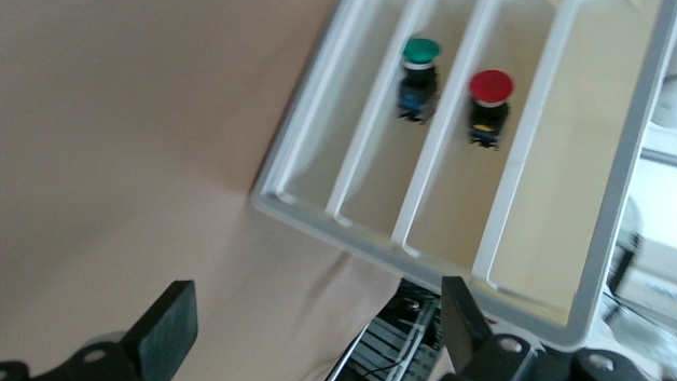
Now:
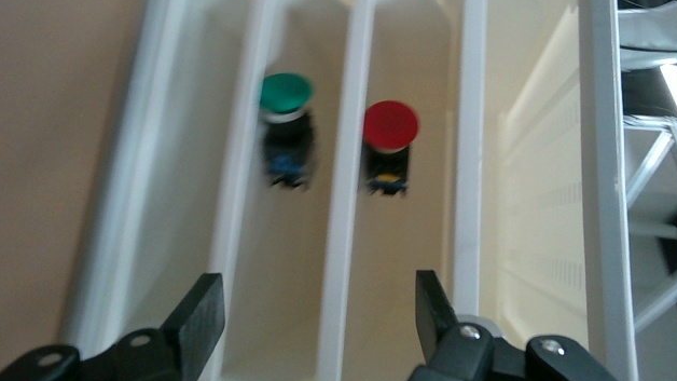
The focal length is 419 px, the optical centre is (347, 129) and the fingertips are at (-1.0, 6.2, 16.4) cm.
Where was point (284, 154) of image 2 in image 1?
[411, 93]
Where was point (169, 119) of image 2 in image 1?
[344, 59]
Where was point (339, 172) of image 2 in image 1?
[438, 112]
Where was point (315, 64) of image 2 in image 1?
[450, 36]
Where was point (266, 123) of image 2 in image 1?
[404, 68]
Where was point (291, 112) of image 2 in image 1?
[422, 64]
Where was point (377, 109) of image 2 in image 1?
[483, 74]
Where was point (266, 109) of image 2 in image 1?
[406, 57]
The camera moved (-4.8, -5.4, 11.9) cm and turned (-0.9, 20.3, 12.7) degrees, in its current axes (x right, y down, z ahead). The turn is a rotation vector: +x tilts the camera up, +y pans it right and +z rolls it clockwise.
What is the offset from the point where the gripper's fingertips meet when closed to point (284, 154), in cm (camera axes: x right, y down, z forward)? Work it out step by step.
In image 1: (411, 93)
Lens distortion: small
With the camera's turn undone = (411, 93) rotated by (0.9, -20.3, -12.7) degrees = (252, 89)
Parallax in y = 89 − 154 = -65 px
Pixels from centre = 89 − 129 = -40 px
Depth = (focal length × move down − pixels from centre × move ahead) ÷ parallax = (419 × (-5.4) − (-40) × 11.9) ÷ (-65) = (-2262.6 − (-476)) ÷ (-65) = -1786.6 ÷ (-65) = 27.5 cm
Right of the camera = (x − centre x) × depth ÷ focal length = (284 − 347) × 27.5 ÷ 419 = -4.1 cm
Down from the camera = (y − centre y) × depth ÷ focal length = (154 − 129) × 27.5 ÷ 419 = 1.6 cm
From the fingertips = (right, down, depth) − fingertips = (-4.1, 1.6, 27.5) − (-1.0, 6.2, 16.4) = (-3.1, -4.6, 11.1) cm
Is that point where the fingertips would close? no
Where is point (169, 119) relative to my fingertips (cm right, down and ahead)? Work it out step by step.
In image 1: (344, 59)
Lens distortion: small
With the camera's turn undone = (344, 59) rotated by (0.9, -20.3, -12.7) degrees = (172, 67)
Parallax in y = 67 − 119 = -52 px
Pixels from centre = 67 − 129 = -62 px
Depth = (focal length × move down − pixels from centre × move ahead) ÷ parallax = (419 × (-5.4) − (-62) × 11.9) ÷ (-52) = (-2262.6 − (-737.8)) ÷ (-52) = -1524.8 ÷ (-52) = 29.3 cm
Right of the camera = (x − centre x) × depth ÷ focal length = (169 − 347) × 29.3 ÷ 419 = -12.4 cm
Down from the camera = (y − centre y) × depth ÷ focal length = (119 − 129) × 29.3 ÷ 419 = -0.7 cm
From the fingertips = (right, down, depth) − fingertips = (-12.4, -0.7, 29.3) − (-1.0, 6.2, 16.4) = (-11.4, -6.9, 12.9) cm
Is that point where the fingertips would close? no
